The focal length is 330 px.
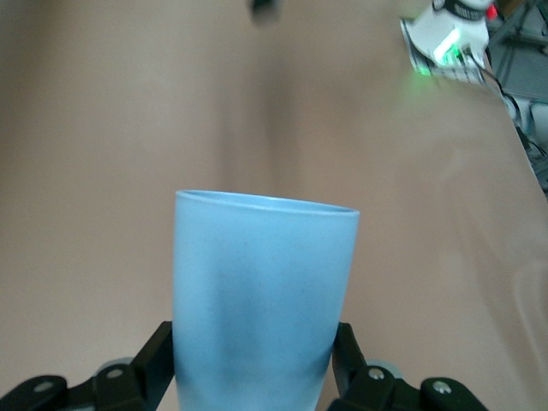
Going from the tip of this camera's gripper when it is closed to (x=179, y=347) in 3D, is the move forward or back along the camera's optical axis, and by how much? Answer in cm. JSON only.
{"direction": "back", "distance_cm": 3.9}

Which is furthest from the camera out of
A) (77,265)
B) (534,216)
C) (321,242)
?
(534,216)

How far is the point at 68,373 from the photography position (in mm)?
422

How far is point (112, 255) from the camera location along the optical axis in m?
0.49

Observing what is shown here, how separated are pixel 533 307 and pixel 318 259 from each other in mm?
728

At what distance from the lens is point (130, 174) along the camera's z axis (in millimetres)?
552

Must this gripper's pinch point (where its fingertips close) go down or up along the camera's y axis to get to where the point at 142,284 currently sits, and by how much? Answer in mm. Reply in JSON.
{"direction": "down", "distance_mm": 49}

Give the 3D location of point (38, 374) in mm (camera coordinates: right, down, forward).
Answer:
(-300, 208, 415)

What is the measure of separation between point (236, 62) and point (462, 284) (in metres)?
0.64

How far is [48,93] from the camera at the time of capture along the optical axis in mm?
576

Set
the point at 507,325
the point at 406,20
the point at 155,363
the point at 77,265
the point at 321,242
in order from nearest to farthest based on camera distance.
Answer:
the point at 321,242 → the point at 155,363 → the point at 77,265 → the point at 507,325 → the point at 406,20

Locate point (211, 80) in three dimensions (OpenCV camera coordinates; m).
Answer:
(-0.132, -0.264, 0.676)

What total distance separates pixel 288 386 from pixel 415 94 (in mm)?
840

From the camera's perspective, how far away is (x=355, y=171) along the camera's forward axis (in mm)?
665

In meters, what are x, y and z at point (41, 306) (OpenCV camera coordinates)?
(-0.319, 0.131, 0.445)

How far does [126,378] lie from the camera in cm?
10.8

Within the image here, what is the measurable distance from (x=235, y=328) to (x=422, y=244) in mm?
599

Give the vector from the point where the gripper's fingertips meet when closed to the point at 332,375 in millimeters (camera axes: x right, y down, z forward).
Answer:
(88, 168, 292)

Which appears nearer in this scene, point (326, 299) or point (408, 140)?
point (326, 299)

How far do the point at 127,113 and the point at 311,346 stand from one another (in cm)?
59.9

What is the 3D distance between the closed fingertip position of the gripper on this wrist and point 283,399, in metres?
0.05

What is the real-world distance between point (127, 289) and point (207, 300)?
0.43 meters

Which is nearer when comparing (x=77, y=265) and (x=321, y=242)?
(x=321, y=242)

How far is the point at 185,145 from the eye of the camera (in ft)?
1.97

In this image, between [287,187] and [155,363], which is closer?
[155,363]

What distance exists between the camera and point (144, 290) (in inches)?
19.04

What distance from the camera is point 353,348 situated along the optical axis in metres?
0.13
